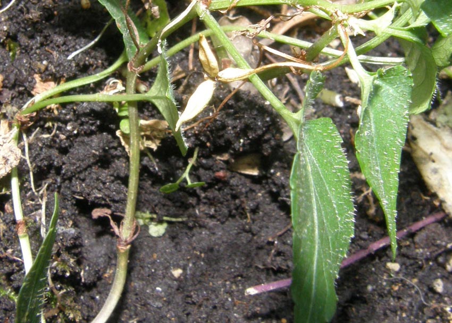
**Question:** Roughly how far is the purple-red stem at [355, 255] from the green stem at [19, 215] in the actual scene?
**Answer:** 6.4 centimeters

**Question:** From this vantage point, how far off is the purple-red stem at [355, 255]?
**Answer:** 12.7 centimeters

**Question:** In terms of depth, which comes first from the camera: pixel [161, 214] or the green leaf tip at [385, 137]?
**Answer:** The green leaf tip at [385, 137]

